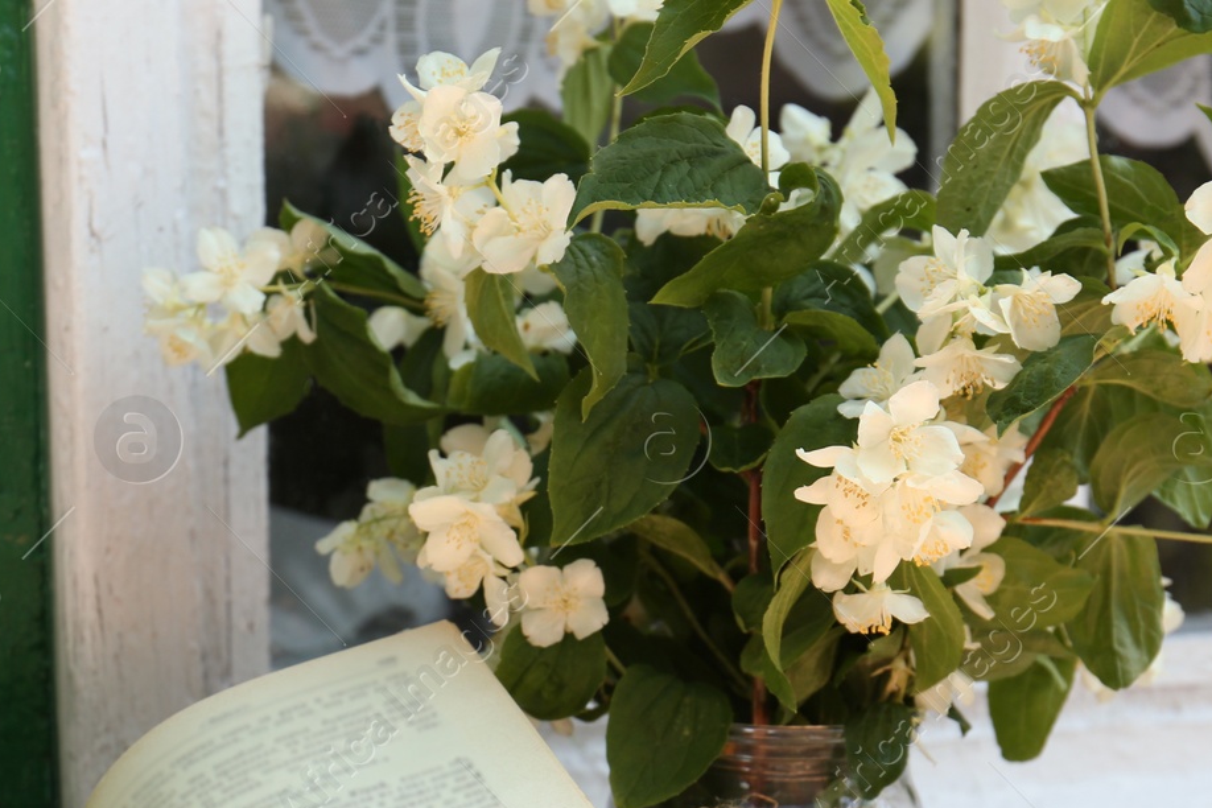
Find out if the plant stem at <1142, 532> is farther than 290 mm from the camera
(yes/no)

yes

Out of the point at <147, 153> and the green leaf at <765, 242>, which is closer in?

I'd say the green leaf at <765, 242>.

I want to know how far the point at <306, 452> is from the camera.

Estimated at 871 mm.

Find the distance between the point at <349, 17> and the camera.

Estimated at 840 mm.

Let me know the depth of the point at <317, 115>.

It's roughly 845 mm from the lens.

